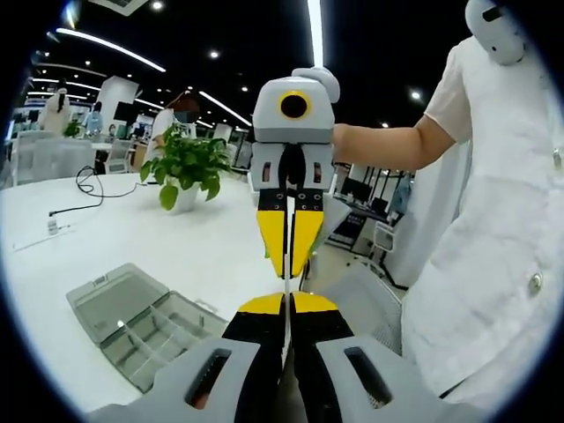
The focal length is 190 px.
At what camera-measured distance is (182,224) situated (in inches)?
21.64

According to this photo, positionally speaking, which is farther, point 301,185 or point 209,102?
point 209,102

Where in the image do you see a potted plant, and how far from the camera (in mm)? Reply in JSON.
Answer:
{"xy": [181, 162], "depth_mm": 556}

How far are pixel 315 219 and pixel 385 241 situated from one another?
8.143ft

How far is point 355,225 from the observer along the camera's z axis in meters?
2.92

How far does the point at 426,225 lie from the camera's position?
1824mm

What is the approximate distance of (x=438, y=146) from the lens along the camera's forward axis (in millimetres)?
254

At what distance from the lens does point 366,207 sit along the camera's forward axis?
10.542 feet

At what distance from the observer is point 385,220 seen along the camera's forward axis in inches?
104.86

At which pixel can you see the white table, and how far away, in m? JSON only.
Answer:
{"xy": [195, 239], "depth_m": 0.492}

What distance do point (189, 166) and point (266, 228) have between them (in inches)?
22.42

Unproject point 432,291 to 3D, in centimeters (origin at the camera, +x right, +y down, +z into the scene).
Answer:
(14.1, 7.8, 12.5)

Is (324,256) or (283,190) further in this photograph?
(324,256)

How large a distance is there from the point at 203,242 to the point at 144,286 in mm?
268

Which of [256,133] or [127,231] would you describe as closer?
[256,133]

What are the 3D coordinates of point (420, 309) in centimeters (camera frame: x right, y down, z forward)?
(13.1, 9.7, 12.6)

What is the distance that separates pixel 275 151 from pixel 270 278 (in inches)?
13.61

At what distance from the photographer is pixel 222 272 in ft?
1.29

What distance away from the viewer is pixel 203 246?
471 mm

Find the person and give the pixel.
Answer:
[493, 221]
